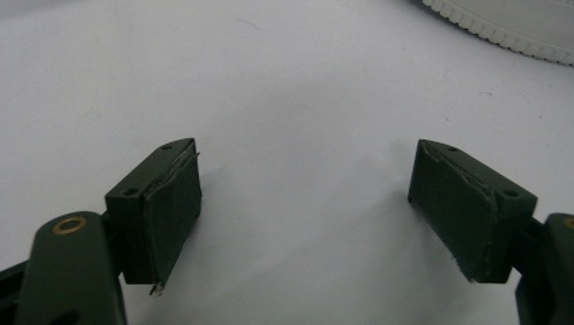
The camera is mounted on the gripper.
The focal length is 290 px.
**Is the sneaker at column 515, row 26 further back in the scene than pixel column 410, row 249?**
Yes

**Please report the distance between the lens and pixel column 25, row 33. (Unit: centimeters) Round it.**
The distance between the lens and pixel column 25, row 33 is 14 cm.

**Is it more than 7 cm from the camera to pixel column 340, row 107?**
Yes

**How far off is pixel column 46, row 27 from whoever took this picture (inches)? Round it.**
Pixel column 46, row 27 lies at roughly 6 in from the camera.

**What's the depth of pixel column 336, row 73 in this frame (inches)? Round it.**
Pixel column 336, row 73 is at a depth of 5 in.

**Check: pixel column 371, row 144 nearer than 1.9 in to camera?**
No

